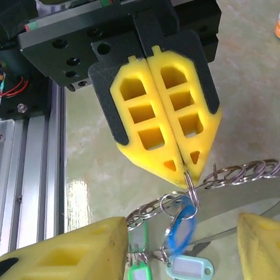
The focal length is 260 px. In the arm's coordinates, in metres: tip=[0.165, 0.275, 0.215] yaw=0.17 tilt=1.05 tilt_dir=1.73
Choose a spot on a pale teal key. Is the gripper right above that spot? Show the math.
Pale teal key: pixel (189, 268)
Where the gripper would land: (183, 279)
Error right in the picture ≈ 0.007 m
Error up in the picture ≈ 0.009 m
Picture right, in the arm's axes = (cos(yaw), sin(yaw)) = (cos(0.17), sin(0.17)) = (0.986, 0.169)
Picture up, in the arm's axes = (-sin(yaw), cos(yaw)) = (-0.169, 0.986)
Move = error right * picture right + error up * picture up = 0.007 * (0.986, 0.169) + 0.009 * (-0.169, 0.986) = (0.005, 0.010) m
Goal = tip + move = (0.165, 0.275) + (0.005, 0.010) = (0.170, 0.285) m
Length of the move = sqrt(0.005^2 + 0.010^2) = 0.011 m
Lined up (within 0.02 m)? 0.011 < 0.02, so yes
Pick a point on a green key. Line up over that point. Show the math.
Green key: pixel (137, 275)
Where the gripper would land: (183, 279)
Error right in the picture ≈ -0.046 m
Error up in the picture ≈ 0.004 m
Picture right, in the arm's axes = (cos(yaw), sin(yaw)) = (cos(0.17), sin(0.17)) = (0.986, 0.169)
Picture up, in the arm's axes = (-sin(yaw), cos(yaw)) = (-0.169, 0.986)
Move = error right * picture right + error up * picture up = -0.046 * (0.986, 0.169) + 0.004 * (-0.169, 0.986) = (-0.046, -0.004) m
Goal = tip + move = (0.165, 0.275) + (-0.046, -0.004) = (0.119, 0.271) m
Length of the move = sqrt((-0.046)^2 + (-0.004)^2) = 0.046 m
Lined up before moving (within 0.02 m)? 0.046 >= 0.02, so no
